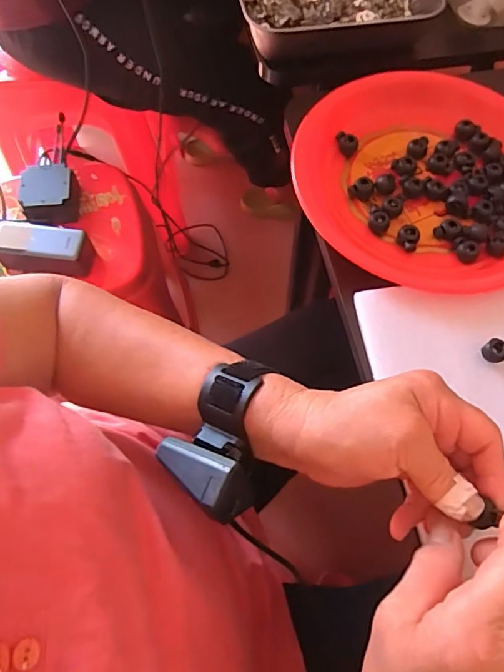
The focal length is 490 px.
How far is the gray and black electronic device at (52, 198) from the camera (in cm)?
77.3
